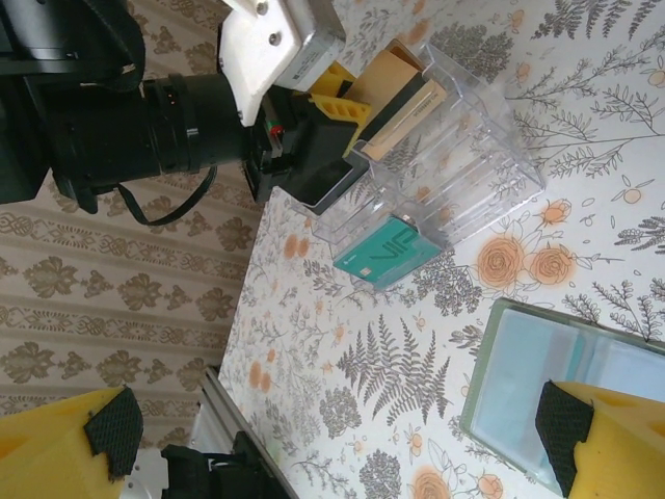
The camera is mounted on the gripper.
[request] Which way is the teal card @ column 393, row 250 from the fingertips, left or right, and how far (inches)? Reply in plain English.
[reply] To line the gripper up with the teal card @ column 393, row 250, it needs to move 2 inches to the right.
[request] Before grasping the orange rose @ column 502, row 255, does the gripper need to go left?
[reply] No
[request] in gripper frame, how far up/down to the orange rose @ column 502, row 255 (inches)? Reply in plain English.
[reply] The up/down move of the end effector in its own frame that lines it up with the orange rose @ column 502, row 255 is 3 inches down.
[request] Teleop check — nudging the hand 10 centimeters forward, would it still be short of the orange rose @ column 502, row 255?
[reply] Yes
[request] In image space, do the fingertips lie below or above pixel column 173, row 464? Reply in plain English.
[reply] In the image, the fingertips are above pixel column 173, row 464.
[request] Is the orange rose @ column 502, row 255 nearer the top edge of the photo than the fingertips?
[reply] Yes.
